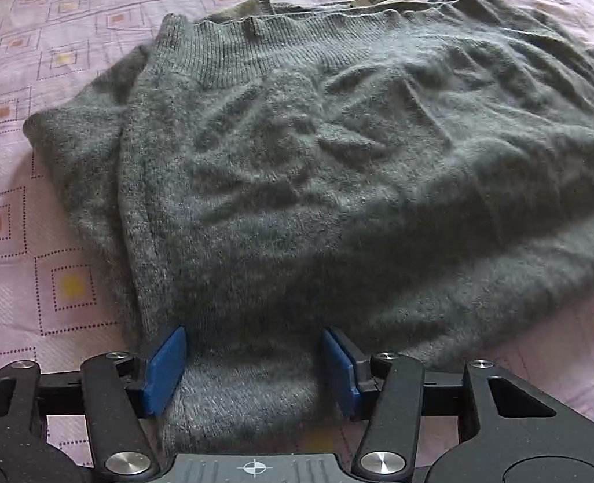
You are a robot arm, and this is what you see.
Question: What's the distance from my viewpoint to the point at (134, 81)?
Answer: 218 millimeters

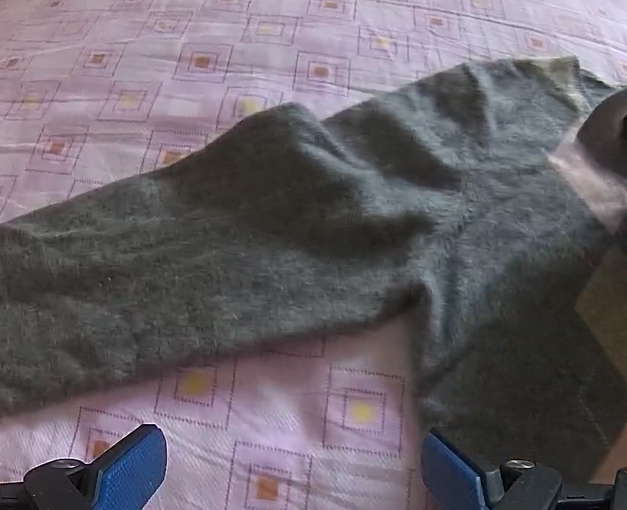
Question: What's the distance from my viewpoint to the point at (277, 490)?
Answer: 219 millimeters

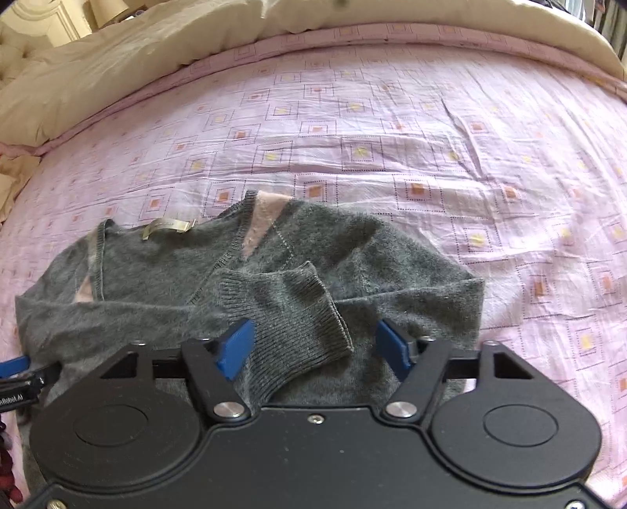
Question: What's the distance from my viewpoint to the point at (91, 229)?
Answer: 264 millimeters

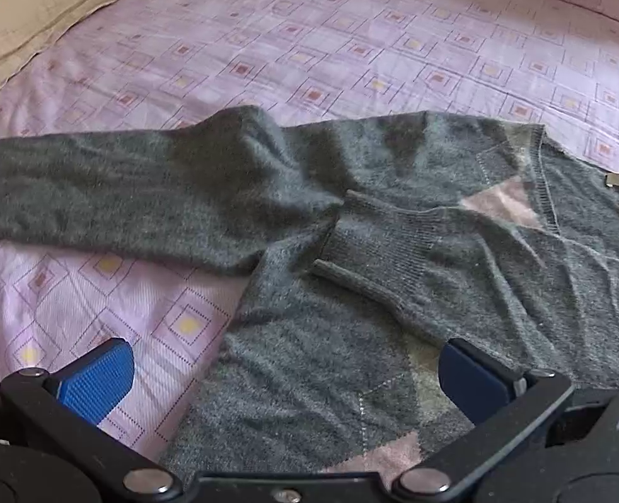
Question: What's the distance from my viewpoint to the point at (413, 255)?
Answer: 282 millimeters

